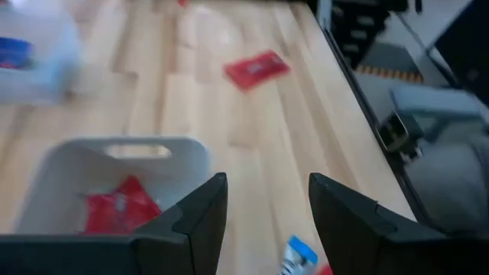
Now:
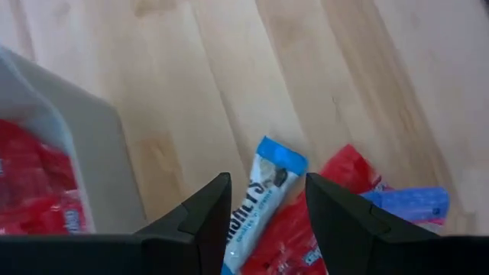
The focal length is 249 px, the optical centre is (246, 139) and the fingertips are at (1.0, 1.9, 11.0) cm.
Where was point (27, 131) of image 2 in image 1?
[142, 188]
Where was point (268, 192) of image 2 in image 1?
[297, 269]
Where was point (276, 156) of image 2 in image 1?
[301, 250]
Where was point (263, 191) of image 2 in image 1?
[294, 267]
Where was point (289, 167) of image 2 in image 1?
[307, 257]
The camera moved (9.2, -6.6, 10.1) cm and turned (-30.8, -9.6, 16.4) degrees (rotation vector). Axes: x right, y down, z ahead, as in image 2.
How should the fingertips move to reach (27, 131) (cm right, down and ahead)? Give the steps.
In image 1: (142, 188)
Lens distortion: small
With the camera's turn undone = (142, 188) rotated by (30.8, 9.6, -16.4) degrees = (186, 74)
Shift in x = 186 - 27 = 159 px
Pixels from centre = 186 - 246 = -60 px
Depth = (focal length * move right - pixels from centre * move ahead) / shift = (249 * 9.2 - (-60) * 10.1) / 159 = (2290.8 - (-606)) / 159 = 2896.8 / 159 = 18.2 cm
Right of the camera ≈ -16.3 cm
Down from the camera ≈ -0.7 cm
From the fingertips = (right, down, depth) - fingertips = (-16.3, -0.7, 18.2) - (1.0, 1.9, 11.0) = (-17.3, -2.6, 7.2) cm
Between the fingers? no
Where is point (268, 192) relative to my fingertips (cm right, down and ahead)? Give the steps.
In image 1: (297, 269)
Lens distortion: small
With the camera's turn undone = (297, 269) rotated by (30.8, 9.6, -16.4) degrees = (350, 105)
Shift in y = 105 - 192 = -87 px
Pixels from centre = 105 - 139 = -34 px
Depth = (focal length * move down - pixels from centre * move ahead) / shift = (249 * (-6.6) - (-34) * 10.1) / (-87) = (-1643.4 - (-343.4)) / (-87) = -1300 / (-87) = 14.9 cm
Right of the camera = (x - centre x) * depth / focal length = (268 - 246) * 14.9 / 249 = 1.3 cm
Down from the camera = (y - centre y) * depth / focal length = (192 - 139) * 14.9 / 249 = 3.2 cm
From the fingertips = (right, down, depth) - fingertips = (1.3, 3.2, 14.9) - (1.0, 1.9, 11.0) = (0.3, 1.3, 3.9) cm
Between the fingers? no
